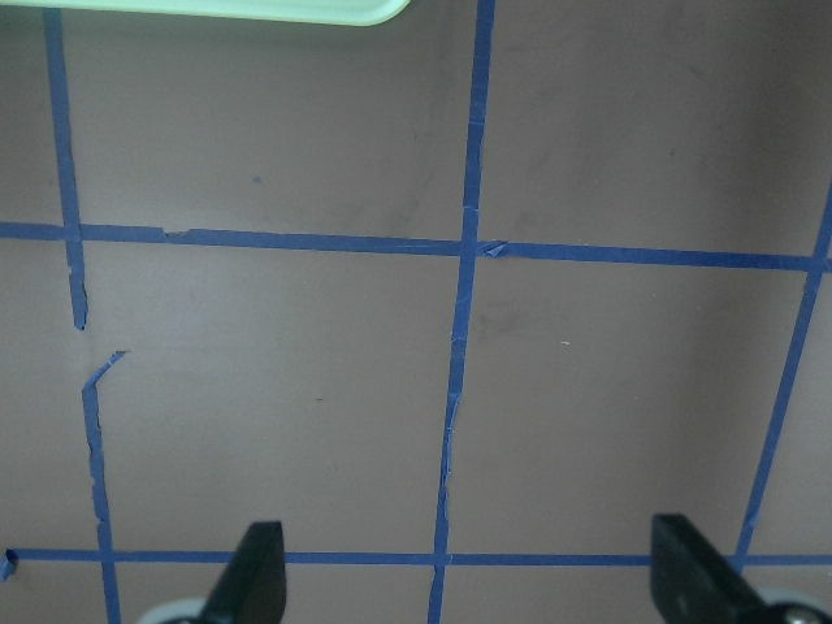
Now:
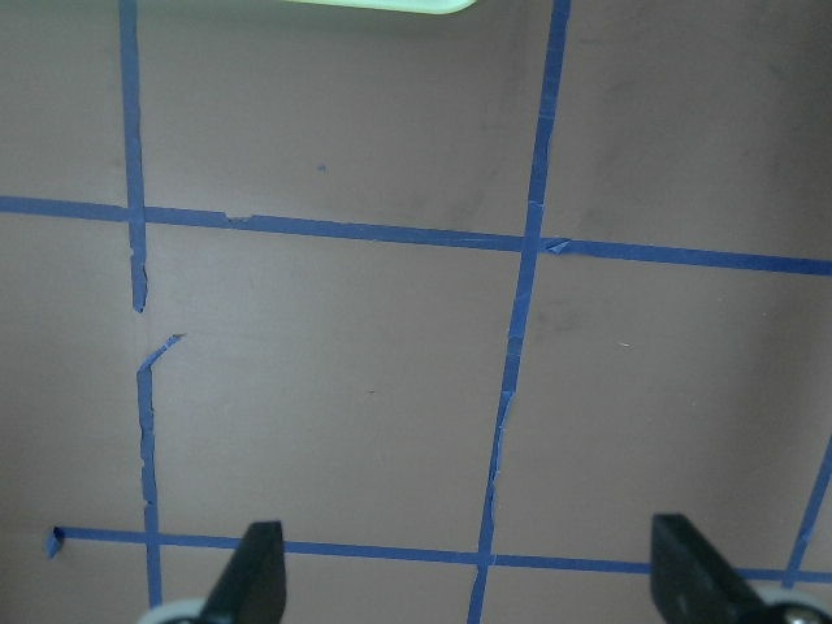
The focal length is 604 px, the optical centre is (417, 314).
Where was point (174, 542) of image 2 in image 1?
[129, 559]
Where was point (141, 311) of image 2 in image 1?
[82, 329]
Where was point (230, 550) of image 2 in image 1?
[188, 563]
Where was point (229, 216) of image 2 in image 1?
[166, 231]
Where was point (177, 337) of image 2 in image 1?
[120, 353]
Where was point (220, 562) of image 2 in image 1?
[177, 576]
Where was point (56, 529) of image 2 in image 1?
[9, 552]
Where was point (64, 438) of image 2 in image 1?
[11, 460]
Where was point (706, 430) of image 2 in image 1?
[650, 423]
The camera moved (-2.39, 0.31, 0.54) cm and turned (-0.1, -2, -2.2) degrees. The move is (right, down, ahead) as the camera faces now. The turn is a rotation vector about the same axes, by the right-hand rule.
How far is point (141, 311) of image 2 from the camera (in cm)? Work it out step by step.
Match in image 1: (82, 329)
Lens distortion: small
With the camera's turn undone = (82, 329) rotated by (0.1, 2, 2.2) degrees = (109, 315)
Parallax in x = 109 − 141 = -32 px
Pixels from centre = 109 − 417 = -308 px
Depth = (focal length × move right − pixels from centre × move ahead) / parallax = (604 × (-2.39) − (-308) × 0.54) / (-32) = (-1443.56 − (-166.32)) / (-32) = -1277.24 / (-32) = 39.9 cm
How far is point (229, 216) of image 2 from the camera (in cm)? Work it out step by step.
Match in image 1: (166, 231)
Lens distortion: small
With the camera's turn undone = (166, 231) rotated by (0.1, 2, 2.2) degrees = (194, 222)
Parallax in x = 194 − 229 = -35 px
Pixels from centre = 194 − 417 = -223 px
Depth = (focal length × move right − pixels from centre × move ahead) / parallax = (604 × (-2.39) − (-223) × 0.54) / (-35) = (-1443.56 − (-120.42)) / (-35) = -1323.14 / (-35) = 37.8 cm
